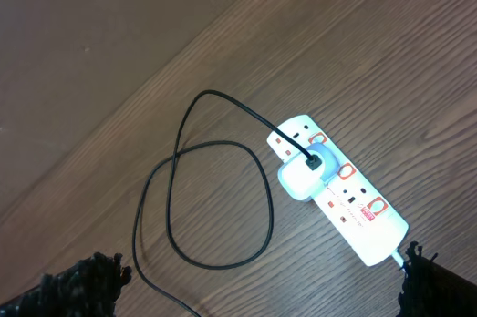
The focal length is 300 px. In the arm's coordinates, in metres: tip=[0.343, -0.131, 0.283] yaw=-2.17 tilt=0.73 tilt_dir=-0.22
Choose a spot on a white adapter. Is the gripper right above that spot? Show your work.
White adapter: at (296, 178)
Going straight down, the gripper lands at: (340, 244)
Offset right in the image ≈ -0.042 m
Offset up in the image ≈ 0.076 m
Image right, in the arm's axes = (cos(yaw), sin(yaw)) = (cos(-2.17), sin(-2.17)) = (-0.564, -0.826)
Image up, in the arm's axes = (-sin(yaw), cos(yaw)) = (0.826, -0.564)
Move = offset right × image right + offset up × image up = -0.042 × (-0.564, -0.826) + 0.076 × (0.826, -0.564) = (0.086, -0.008) m
New position = tip + move = (0.343, -0.131) + (0.086, -0.008) = (0.429, -0.139) m
Length of the move = √(0.086² + (-0.008)²) = 0.086 m
Lined up (within 0.02 m)? 0.086 ≥ 0.02, so no
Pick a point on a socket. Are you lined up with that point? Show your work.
Socket: at (349, 195)
Going straight down, the gripper lands at: (340, 244)
Offset right in the image ≈ 0.016 m
Offset up in the image ≈ 0.058 m
Image right, in the arm's axes = (cos(yaw), sin(yaw)) = (cos(-2.17), sin(-2.17)) = (-0.564, -0.826)
Image up, in the arm's axes = (-sin(yaw), cos(yaw)) = (0.826, -0.564)
Move = offset right × image right + offset up × image up = 0.016 × (-0.564, -0.826) + 0.058 × (0.826, -0.564) = (0.039, -0.046) m
New position = tip + move = (0.343, -0.131) + (0.039, -0.046) = (0.382, -0.177) m
Length of the move = √(0.039² + (-0.046)²) = 0.060 m
Lined up (within 0.02 m)? 0.060 ≥ 0.02, so no
